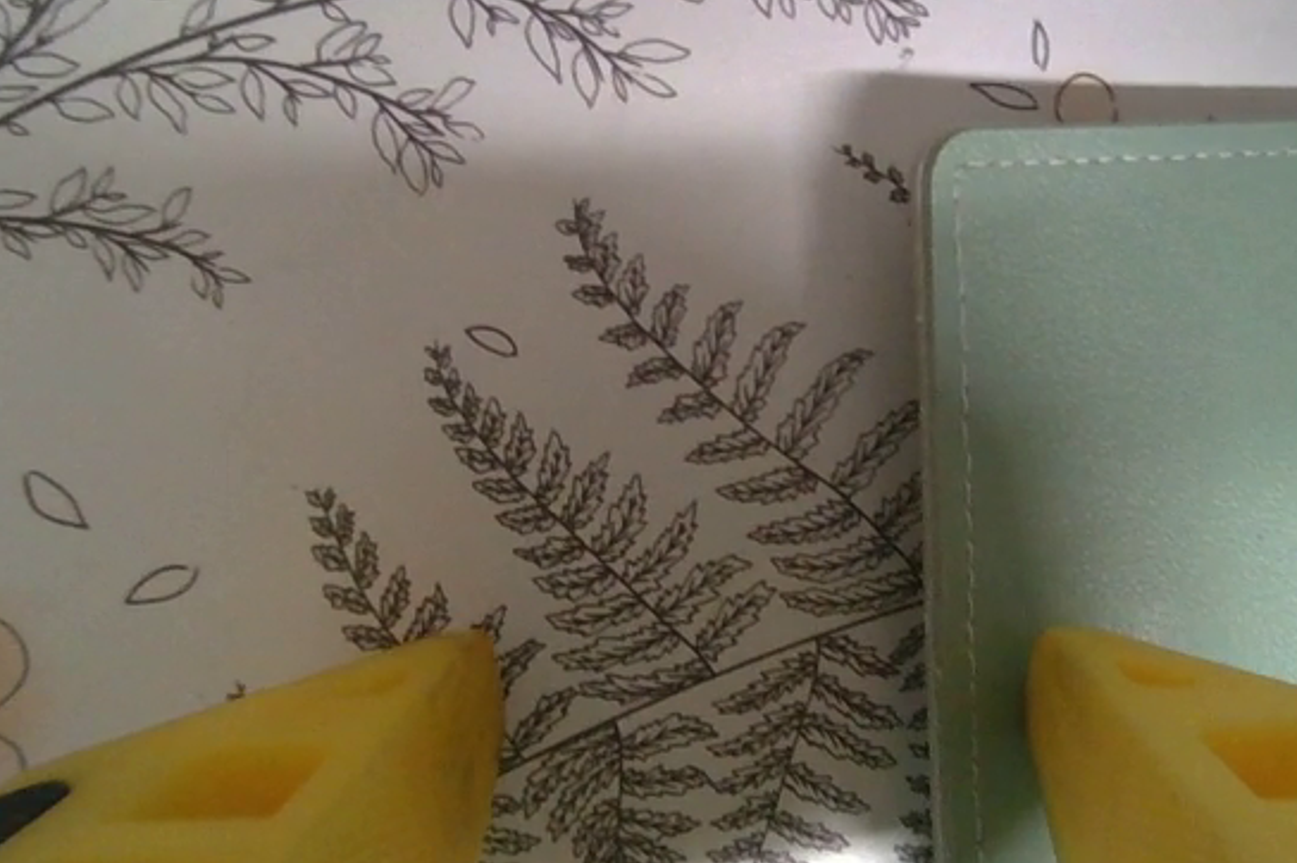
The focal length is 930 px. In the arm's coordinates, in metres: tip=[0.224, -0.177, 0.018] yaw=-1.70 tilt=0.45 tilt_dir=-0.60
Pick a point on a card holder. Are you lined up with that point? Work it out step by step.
Card holder: at (1171, 427)
Spot straight below the gripper: (754, 649)
Error right in the image ≈ 0.044 m
Error up in the image ≈ 0.023 m
Image right, in the arm's axes = (cos(yaw), sin(yaw)) = (cos(-1.70), sin(-1.70)) = (-0.129, -0.992)
Image up, in the arm's axes = (-sin(yaw), cos(yaw)) = (0.992, -0.129)
Move = error right * image right + error up * image up = 0.044 * (-0.129, -0.992) + 0.023 * (0.992, -0.129) = (0.017, -0.047) m
Goal = tip + move = (0.224, -0.177) + (0.017, -0.047) = (0.241, -0.224) m
Length of the move = sqrt(0.017^2 + (-0.047)^2) = 0.050 m
Lined up (within 0.02 m)? 0.050 >= 0.02, so no
